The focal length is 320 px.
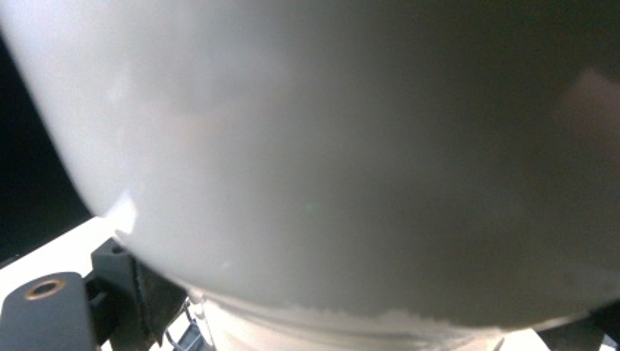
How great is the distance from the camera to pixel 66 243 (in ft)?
1.34

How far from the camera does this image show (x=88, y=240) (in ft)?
1.35
